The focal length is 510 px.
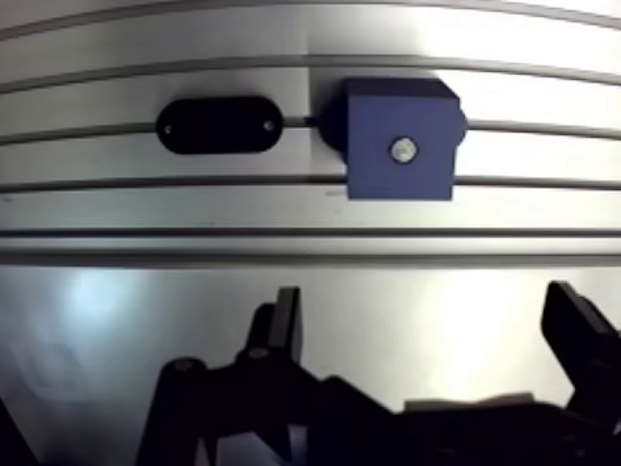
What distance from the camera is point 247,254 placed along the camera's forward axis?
0.46 metres

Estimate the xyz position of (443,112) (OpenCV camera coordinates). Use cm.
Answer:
(8.7, -8.0, 31.8)

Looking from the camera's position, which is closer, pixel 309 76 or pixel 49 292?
pixel 309 76

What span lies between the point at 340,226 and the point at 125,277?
212mm

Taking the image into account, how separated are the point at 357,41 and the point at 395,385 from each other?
0.35 metres

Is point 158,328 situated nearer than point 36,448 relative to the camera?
Yes

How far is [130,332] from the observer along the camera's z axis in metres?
0.50

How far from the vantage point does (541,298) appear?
1.499 feet

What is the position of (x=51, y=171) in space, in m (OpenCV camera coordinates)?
(-0.243, -0.058, 0.426)

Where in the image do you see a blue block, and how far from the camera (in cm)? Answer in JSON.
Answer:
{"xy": [398, 134], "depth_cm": 32.8}

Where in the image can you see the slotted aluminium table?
(309, 315)

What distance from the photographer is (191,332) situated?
49.2cm

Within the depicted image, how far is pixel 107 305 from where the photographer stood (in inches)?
18.91

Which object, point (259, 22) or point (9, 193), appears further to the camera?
point (9, 193)

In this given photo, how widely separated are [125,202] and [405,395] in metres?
0.35

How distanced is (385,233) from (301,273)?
84mm

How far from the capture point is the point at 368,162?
0.34 m

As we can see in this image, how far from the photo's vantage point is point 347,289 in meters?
0.46

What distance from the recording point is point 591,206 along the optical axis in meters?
0.42
